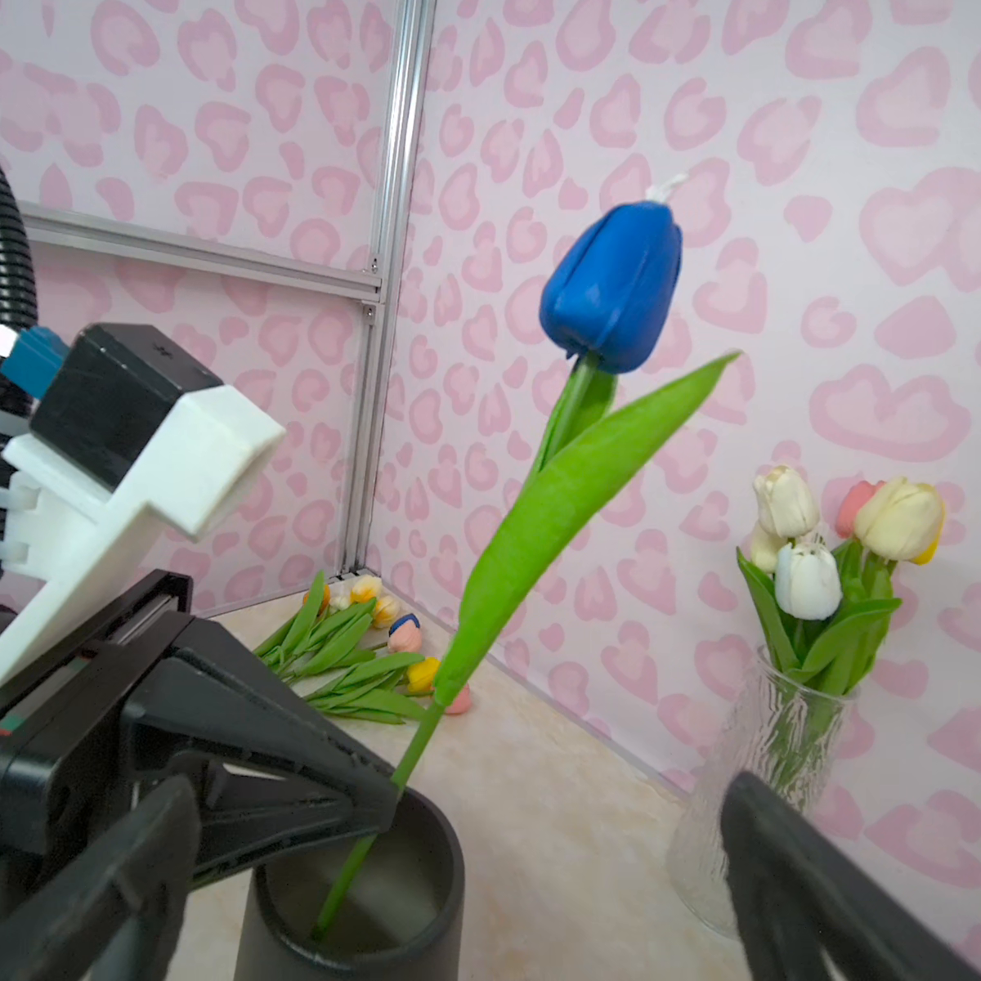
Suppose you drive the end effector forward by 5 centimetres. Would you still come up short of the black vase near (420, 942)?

no

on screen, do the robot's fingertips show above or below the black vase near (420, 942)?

above

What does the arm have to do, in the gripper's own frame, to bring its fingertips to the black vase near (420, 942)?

1.0 centimetres left; 10.2 centimetres down; 3.0 centimetres forward

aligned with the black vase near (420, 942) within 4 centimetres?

no

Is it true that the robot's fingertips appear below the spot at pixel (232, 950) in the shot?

no

